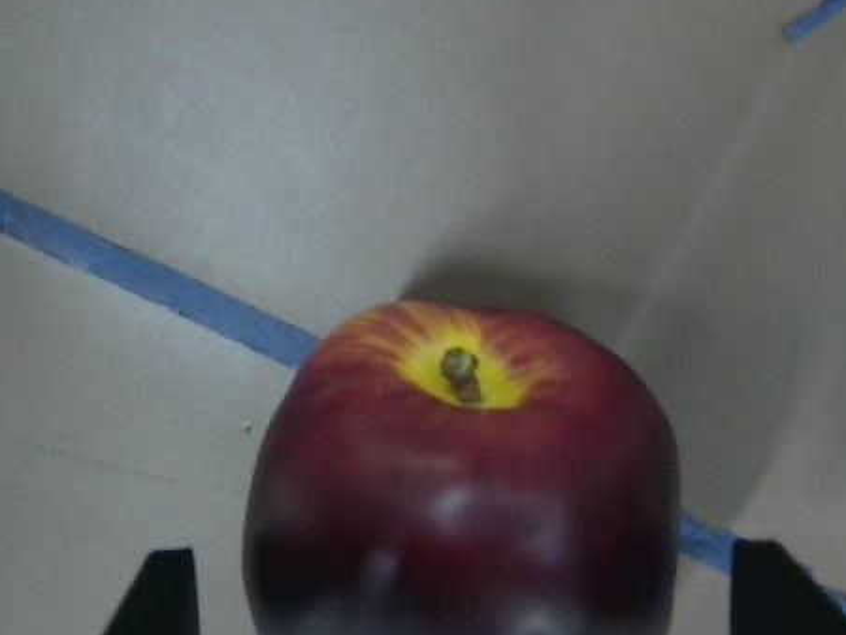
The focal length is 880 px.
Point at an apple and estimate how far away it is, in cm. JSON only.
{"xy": [462, 521], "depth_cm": 12.7}
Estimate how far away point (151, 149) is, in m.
0.186
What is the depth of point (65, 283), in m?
0.200
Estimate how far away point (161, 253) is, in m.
0.193
